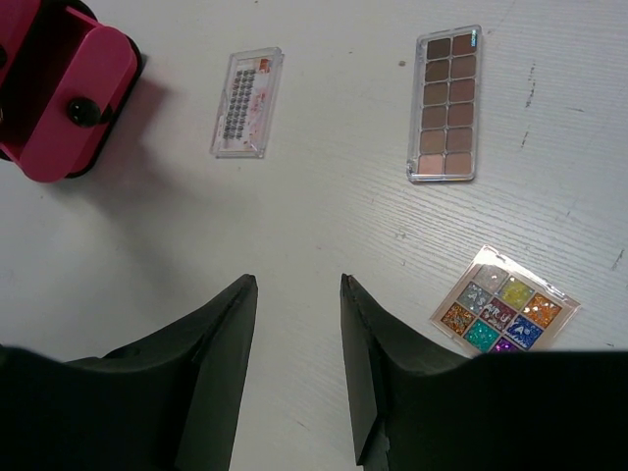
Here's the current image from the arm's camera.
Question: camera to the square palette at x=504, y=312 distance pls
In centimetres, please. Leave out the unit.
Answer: 26.9

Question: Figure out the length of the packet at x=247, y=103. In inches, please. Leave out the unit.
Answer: 4.8

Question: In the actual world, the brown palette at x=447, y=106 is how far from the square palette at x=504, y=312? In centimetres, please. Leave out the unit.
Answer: 17.0

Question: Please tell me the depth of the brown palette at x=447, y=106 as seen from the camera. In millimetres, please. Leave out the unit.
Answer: 316

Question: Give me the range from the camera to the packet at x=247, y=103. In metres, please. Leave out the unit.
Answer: 0.413

